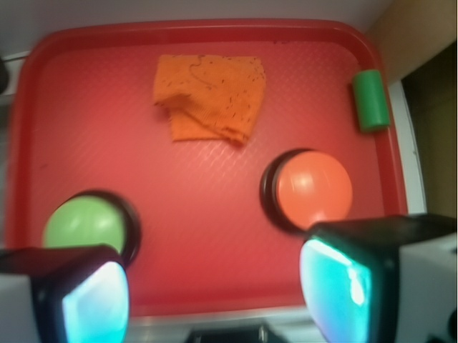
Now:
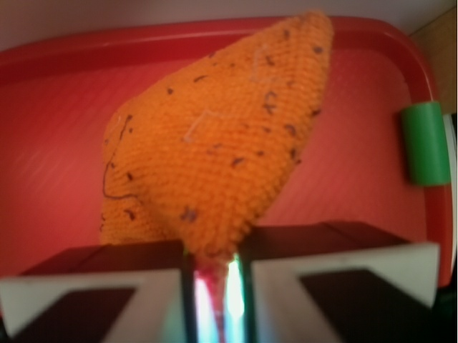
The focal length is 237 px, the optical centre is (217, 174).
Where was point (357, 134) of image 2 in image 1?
[320, 95]
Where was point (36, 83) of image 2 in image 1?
[110, 51]
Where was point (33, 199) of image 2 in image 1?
[99, 120]
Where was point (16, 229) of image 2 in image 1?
[84, 138]
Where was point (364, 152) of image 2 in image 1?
[325, 108]
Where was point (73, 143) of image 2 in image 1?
[129, 88]
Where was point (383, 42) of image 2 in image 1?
[339, 35]
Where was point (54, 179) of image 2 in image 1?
[114, 108]
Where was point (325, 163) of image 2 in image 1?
[295, 113]
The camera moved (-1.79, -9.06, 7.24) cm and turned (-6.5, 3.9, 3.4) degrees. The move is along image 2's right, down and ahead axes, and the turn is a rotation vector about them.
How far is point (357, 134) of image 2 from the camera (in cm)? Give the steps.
In image 1: (320, 95)
Lens distortion: small
With the camera's turn undone = (320, 95) rotated by (6.5, -3.9, -3.4) degrees = (300, 61)
Parallax in y = 61 − 134 = -73 px
Pixels from centre = 61 − 174 = -113 px
Depth = (focal length × move down − pixels from centre × move ahead) ÷ parallax = (237 × (-9.06) − (-113) × 7.24) ÷ (-73) = (-2147.22 − (-818.12)) ÷ (-73) = -1329.1 ÷ (-73) = 18.2 cm
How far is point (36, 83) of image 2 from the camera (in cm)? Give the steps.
In image 1: (110, 51)
Lens distortion: too large to triangulate
Depth by eye ≈ 14.9 cm
